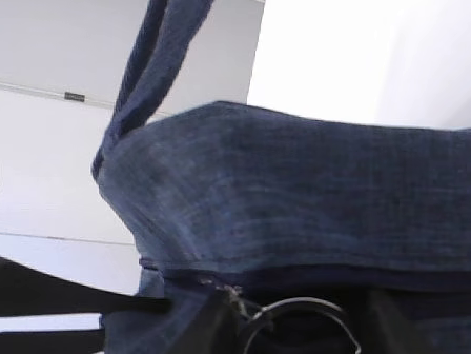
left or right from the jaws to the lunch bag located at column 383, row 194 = right
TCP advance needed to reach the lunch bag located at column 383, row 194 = 2.1 centimetres
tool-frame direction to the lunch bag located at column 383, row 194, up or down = up
